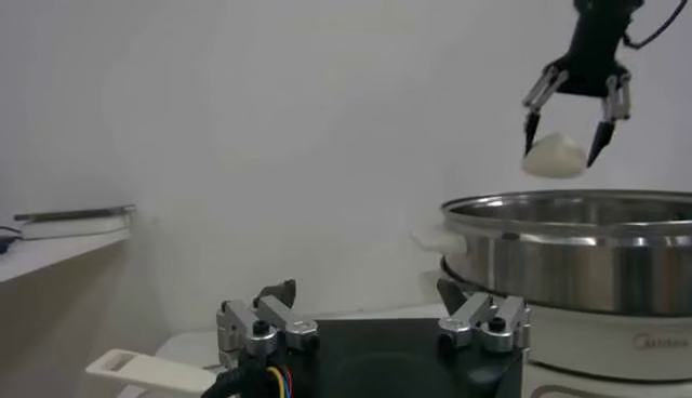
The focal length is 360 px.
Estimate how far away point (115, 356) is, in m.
0.403
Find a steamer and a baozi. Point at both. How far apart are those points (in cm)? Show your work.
Steamer: pixel (585, 254), depth ≈ 27.3 cm
Baozi: pixel (555, 155), depth ≈ 44.9 cm
Difference in the image plane ≈ 12.7 cm
Depth difference = 44.9 - 27.3 = 17.6 cm
Distance = √(difference in the image plane² + depth difference²) = √(12.7² + 17.6²) = 21.7 cm
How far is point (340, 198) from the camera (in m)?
0.668
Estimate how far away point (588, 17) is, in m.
0.390
